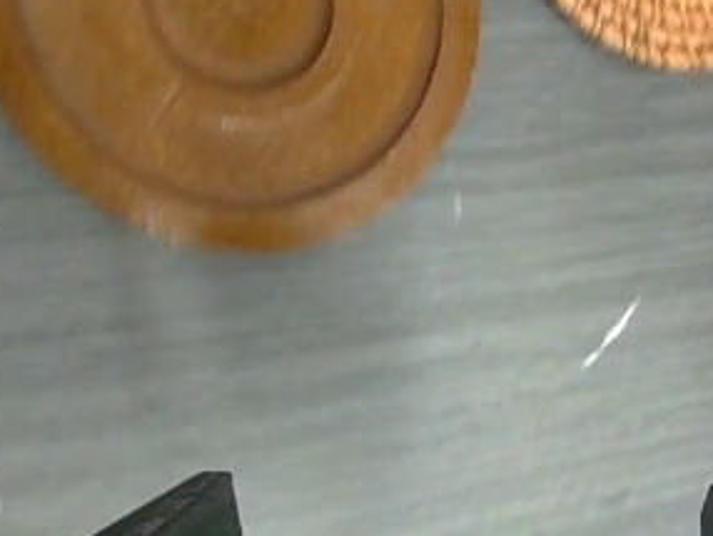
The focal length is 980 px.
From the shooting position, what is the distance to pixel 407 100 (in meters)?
0.230

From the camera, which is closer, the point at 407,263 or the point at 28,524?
the point at 28,524

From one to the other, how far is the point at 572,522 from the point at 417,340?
0.069 meters

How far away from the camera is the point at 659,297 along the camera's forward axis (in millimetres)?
261

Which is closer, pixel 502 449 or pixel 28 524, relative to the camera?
pixel 28 524

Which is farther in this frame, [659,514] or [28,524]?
[659,514]

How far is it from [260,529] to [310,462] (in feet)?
0.066

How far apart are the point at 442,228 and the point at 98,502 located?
103mm

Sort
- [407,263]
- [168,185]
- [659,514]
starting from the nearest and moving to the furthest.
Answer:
[168,185] < [407,263] < [659,514]

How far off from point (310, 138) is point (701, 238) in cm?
11.3

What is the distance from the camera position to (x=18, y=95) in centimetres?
20.9

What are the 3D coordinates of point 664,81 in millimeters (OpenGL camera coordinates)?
(82, 49, -258)

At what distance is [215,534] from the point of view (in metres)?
0.136

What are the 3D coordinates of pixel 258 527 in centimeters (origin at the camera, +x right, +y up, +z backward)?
(-2.4, -6.3, -23.5)

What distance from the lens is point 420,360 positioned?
244 mm

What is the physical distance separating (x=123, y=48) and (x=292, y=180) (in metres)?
0.043

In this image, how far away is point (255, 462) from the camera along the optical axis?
0.234 meters

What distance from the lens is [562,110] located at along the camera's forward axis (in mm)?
251

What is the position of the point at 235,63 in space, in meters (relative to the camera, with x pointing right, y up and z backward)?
(-0.025, 0.043, -0.223)

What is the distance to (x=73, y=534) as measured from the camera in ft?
0.735

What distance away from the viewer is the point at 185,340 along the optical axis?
0.229m

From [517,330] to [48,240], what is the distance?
4.45 inches

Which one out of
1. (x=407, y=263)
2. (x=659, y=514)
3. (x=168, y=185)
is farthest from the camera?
(x=659, y=514)
